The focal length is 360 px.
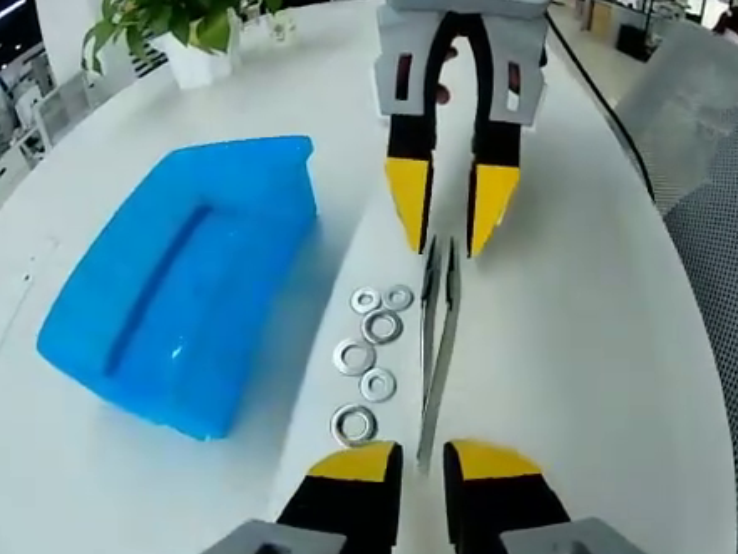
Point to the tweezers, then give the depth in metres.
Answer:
[445, 343], 0.159 metres

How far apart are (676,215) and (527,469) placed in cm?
29.0

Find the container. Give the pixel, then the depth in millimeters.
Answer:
(188, 282), 204 millimeters

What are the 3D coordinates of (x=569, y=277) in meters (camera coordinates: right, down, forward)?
(0.110, 0.000, 0.172)

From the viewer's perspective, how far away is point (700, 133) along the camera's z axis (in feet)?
0.633

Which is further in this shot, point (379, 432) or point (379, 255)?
point (379, 255)

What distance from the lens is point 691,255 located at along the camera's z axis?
0.616ft

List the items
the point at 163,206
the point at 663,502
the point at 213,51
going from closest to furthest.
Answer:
1. the point at 663,502
2. the point at 163,206
3. the point at 213,51

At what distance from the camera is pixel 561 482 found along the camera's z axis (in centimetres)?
10.8

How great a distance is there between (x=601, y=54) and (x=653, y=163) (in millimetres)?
4783

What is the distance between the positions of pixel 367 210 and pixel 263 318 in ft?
0.323

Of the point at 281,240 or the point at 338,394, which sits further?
the point at 281,240

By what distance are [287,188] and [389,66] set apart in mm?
103

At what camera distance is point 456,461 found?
0.094m

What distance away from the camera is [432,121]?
6.24 inches

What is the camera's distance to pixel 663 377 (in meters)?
0.124

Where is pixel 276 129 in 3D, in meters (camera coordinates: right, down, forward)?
(-0.098, -0.149, 0.332)

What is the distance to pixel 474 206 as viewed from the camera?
0.524ft

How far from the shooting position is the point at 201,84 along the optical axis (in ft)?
1.758

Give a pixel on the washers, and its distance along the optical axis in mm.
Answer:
(367,355), 159 mm
